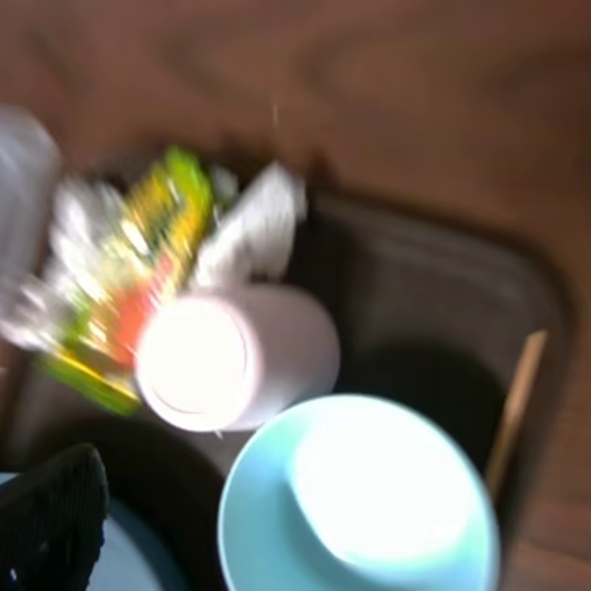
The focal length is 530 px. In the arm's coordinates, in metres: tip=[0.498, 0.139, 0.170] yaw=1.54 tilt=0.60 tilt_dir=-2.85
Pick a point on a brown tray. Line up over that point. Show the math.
Brown tray: pixel (435, 296)
Going straight down, the gripper lands at: (424, 418)
Error right in the image: about 0.002 m
Error up in the image: about 0.057 m
Image right, in the arm's axes = (cos(yaw), sin(yaw)) = (cos(1.54), sin(1.54)) = (0.031, 1.000)
Image up, in the arm's axes = (-sin(yaw), cos(yaw)) = (-1.000, 0.031)
Move = error right * image right + error up * image up = 0.002 * (0.031, 1.000) + 0.057 * (-1.000, 0.031) = (-0.057, 0.004) m
Goal = tip + move = (0.498, 0.139) + (-0.057, 0.004) = (0.441, 0.143) m
Length of the move = sqrt((-0.057)^2 + 0.004^2) = 0.057 m
Lined up already (within 0.02 m)? 0.057 >= 0.02, so no
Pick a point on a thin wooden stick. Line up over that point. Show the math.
Thin wooden stick: pixel (516, 403)
Going straight down, the gripper lands at: (424, 418)
Error right in the image: about 0.040 m
Error up in the image: about 0.004 m
Image right, in the arm's axes = (cos(yaw), sin(yaw)) = (cos(1.54), sin(1.54)) = (0.031, 1.000)
Image up, in the arm's axes = (-sin(yaw), cos(yaw)) = (-1.000, 0.031)
Move = error right * image right + error up * image up = 0.040 * (0.031, 1.000) + 0.004 * (-1.000, 0.031) = (-0.003, 0.040) m
Goal = tip + move = (0.498, 0.139) + (-0.003, 0.040) = (0.495, 0.179) m
Length of the move = sqrt((-0.003)^2 + 0.040^2) = 0.040 m
Lined up already (within 0.02 m)? 0.040 >= 0.02, so no
